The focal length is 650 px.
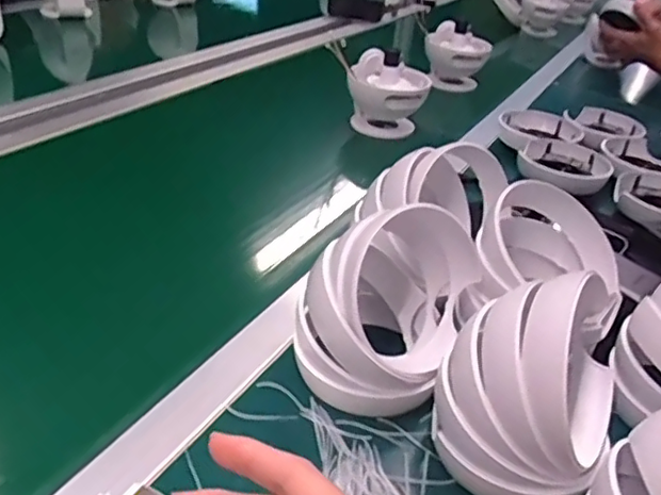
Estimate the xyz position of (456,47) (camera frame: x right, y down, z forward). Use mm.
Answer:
(230, -364, 1162)

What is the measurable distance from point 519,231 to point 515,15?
4.370 ft

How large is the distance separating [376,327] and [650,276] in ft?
0.815

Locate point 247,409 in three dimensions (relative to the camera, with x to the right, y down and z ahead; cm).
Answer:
(-5.7, 11.2, 45.2)

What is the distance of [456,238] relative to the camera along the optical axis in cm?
47.0

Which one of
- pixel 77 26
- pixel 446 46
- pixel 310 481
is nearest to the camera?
pixel 310 481

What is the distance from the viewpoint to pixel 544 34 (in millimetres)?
1779

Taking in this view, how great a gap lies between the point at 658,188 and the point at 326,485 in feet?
2.370

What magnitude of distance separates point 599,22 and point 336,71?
0.800m

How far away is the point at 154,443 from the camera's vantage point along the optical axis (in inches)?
16.93

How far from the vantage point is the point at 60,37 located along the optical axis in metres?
1.323

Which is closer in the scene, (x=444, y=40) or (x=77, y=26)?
(x=444, y=40)

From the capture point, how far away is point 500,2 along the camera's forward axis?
5.513 feet

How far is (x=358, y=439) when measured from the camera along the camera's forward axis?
433mm

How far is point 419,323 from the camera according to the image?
1.692ft

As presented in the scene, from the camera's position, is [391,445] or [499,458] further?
[391,445]

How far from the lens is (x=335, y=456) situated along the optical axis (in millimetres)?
421

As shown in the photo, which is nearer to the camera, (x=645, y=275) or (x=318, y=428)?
(x=318, y=428)

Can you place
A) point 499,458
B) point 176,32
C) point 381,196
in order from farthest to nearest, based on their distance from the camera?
point 176,32 → point 381,196 → point 499,458

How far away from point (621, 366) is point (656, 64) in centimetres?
114.9

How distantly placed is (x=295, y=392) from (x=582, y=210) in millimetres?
271

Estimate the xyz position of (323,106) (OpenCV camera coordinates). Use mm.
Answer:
(-9, -200, 917)

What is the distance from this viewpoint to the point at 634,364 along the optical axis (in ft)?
1.487
